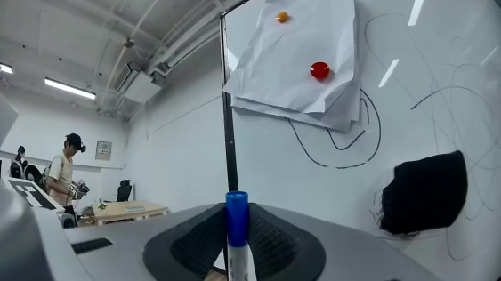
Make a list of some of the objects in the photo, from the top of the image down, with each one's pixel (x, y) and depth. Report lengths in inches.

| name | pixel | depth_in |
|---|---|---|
| red round magnet | [320, 70] | 6.8 |
| black office chair | [125, 189] | 100.7 |

